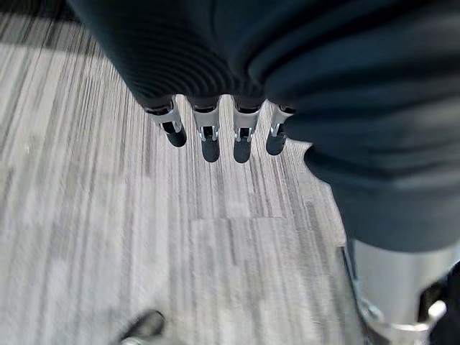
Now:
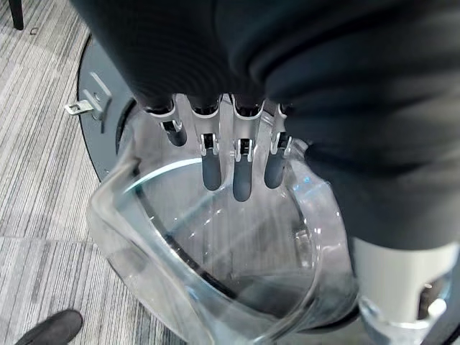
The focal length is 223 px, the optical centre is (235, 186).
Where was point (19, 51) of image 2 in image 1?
hidden
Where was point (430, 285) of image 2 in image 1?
on the gripper
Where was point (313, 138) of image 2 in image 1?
on the gripper
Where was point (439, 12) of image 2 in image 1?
on the gripper
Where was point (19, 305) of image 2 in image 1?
[228, 269]
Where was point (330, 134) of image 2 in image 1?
on the gripper
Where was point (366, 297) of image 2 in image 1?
on the gripper
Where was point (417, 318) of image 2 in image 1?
on the gripper
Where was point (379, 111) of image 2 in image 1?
on the gripper
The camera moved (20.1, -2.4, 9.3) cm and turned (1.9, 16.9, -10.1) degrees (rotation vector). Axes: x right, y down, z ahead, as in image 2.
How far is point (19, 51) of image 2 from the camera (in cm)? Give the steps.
Match in image 1: hidden, so can't triangulate
Depth by eye ≈ 54.1 cm
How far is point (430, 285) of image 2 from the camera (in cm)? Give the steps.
Match in image 1: it moves with the camera, so can't triangulate
Depth by eye ≈ 6.9 cm
